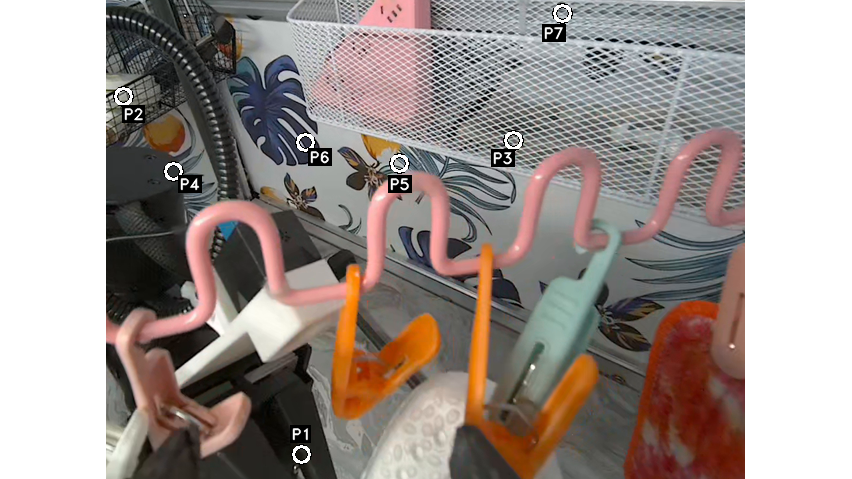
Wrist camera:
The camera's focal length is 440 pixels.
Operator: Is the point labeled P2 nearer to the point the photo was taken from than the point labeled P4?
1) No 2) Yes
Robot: 1
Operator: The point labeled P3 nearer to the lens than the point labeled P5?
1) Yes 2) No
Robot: 1
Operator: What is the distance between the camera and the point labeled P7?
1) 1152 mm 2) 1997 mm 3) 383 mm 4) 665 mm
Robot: 3
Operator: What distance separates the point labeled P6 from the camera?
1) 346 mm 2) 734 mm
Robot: 2
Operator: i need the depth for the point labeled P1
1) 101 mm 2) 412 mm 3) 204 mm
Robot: 3
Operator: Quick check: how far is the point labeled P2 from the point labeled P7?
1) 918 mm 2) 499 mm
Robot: 2
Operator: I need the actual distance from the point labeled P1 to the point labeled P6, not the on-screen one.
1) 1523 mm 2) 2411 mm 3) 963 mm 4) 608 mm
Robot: 4
